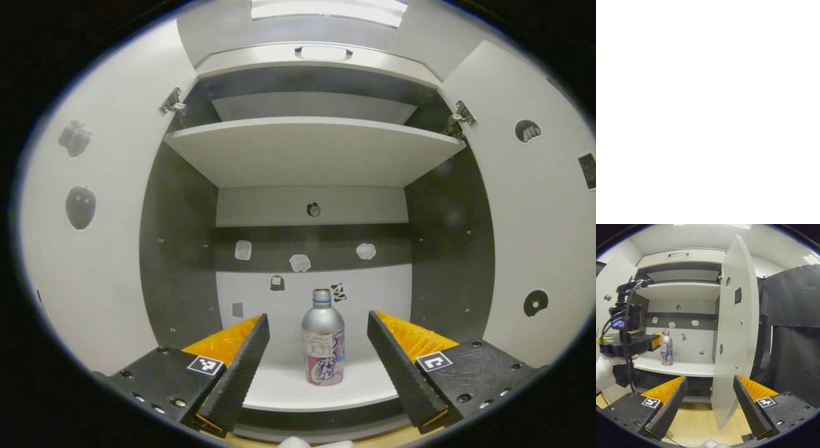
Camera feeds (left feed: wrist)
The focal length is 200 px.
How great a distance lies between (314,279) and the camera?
0.407 m

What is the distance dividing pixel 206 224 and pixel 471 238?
49.5 cm

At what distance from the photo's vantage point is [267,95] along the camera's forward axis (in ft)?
1.027

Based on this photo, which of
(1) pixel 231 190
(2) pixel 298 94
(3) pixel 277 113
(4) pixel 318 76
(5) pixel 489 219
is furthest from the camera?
(1) pixel 231 190

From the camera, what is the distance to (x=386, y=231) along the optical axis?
428 mm

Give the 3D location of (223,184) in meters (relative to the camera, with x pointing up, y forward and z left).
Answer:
(0.103, 0.430, 0.173)

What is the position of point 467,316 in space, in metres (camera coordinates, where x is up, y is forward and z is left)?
(-0.177, 0.201, -0.274)

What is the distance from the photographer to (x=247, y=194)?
0.449 meters

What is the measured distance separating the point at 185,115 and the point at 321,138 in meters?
0.223

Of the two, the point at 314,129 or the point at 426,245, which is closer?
the point at 314,129

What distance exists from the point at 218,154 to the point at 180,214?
0.420 feet

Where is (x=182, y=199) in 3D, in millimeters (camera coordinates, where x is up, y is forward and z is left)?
(47, 294, 196)

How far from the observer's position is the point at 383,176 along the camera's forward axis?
1.294 feet

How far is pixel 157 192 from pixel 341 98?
0.379m

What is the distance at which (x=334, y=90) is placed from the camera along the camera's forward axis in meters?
0.297

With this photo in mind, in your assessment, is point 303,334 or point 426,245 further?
point 426,245

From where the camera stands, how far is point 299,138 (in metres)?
0.268

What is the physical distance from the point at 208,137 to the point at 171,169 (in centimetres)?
8.0

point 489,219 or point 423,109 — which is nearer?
point 489,219

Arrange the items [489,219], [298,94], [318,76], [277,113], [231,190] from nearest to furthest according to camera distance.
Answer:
[489,219] → [318,76] → [298,94] → [277,113] → [231,190]

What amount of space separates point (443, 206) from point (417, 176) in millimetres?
114

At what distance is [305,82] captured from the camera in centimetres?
27.6

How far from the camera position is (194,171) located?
0.330 metres
